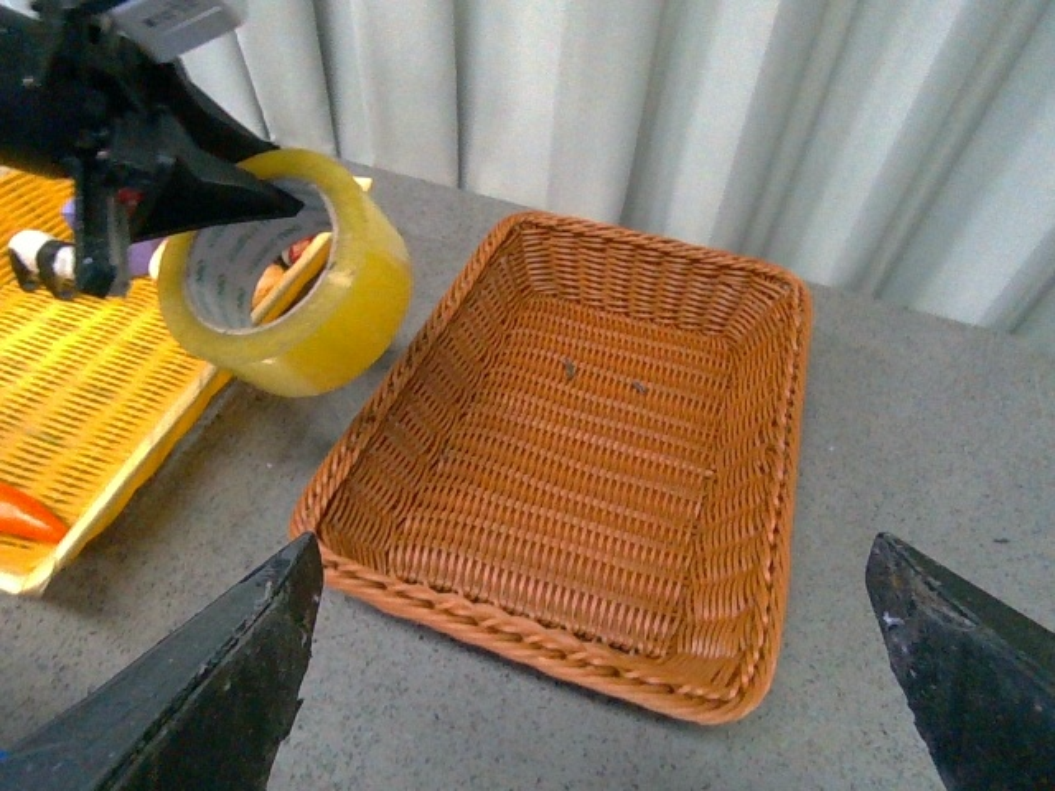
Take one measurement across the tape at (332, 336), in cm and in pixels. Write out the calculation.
Actual span ≈ 10.0 cm
Edges: (213, 361), (368, 199)
Span in pixels = √((368 - 213)² + (361 - 199)²) = 224 px
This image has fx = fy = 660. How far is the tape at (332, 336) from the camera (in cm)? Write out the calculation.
Depth = focal length × actual span / span in pixels = 660 × 10.0 / 224 = 29.5 cm
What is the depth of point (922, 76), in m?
0.479
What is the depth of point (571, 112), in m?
0.575
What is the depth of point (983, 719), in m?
0.079
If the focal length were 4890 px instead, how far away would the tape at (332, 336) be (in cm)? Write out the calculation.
Depth = focal length × actual span / span in pixels = 4890 × 10.0 / 224 = 218.3 cm
